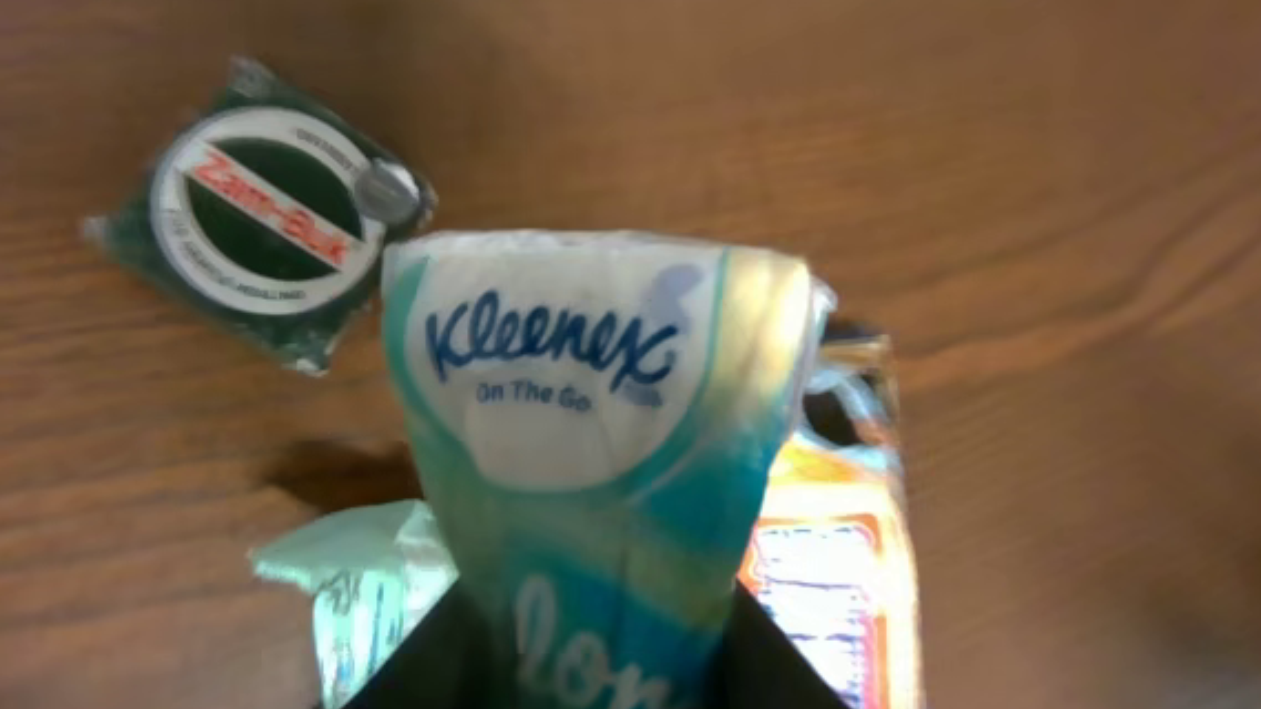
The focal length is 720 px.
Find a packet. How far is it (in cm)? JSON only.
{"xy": [273, 202], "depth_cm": 18.4}
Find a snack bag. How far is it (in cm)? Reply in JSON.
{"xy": [829, 563], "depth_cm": 18.9}
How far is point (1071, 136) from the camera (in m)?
0.305
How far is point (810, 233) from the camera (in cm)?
26.0
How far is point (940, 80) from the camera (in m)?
0.287
